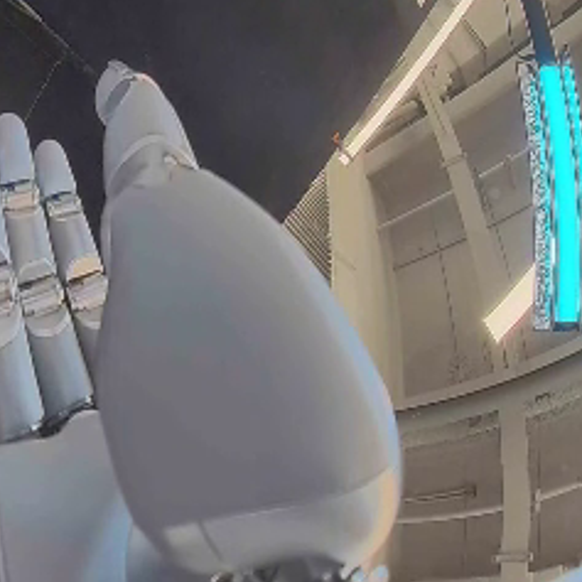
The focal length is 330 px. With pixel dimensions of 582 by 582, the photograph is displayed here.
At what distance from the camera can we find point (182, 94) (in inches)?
36.42

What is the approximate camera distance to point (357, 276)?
2693 mm

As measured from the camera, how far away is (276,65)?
983mm

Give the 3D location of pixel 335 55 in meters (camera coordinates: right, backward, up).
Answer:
(0.190, -1.037, 0.618)

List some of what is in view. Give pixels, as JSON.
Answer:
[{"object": "long turquoise strip light", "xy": [563, 190]}]

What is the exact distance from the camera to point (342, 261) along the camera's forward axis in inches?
97.34

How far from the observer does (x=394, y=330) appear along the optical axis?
3318mm

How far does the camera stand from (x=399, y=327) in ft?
11.149

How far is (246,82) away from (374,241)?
98.12 inches

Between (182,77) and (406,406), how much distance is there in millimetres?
2592

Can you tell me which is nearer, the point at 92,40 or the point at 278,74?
the point at 92,40

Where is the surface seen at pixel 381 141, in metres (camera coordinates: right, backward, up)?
(1.097, -3.689, 1.286)

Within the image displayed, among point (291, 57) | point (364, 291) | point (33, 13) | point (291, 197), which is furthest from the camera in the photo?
point (364, 291)

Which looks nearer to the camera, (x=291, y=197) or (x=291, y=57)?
(x=291, y=57)

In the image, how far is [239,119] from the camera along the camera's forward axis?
3.411ft

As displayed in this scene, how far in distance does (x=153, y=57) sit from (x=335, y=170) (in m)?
2.070

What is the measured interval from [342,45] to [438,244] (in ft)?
8.714

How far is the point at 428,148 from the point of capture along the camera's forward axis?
3.495 m
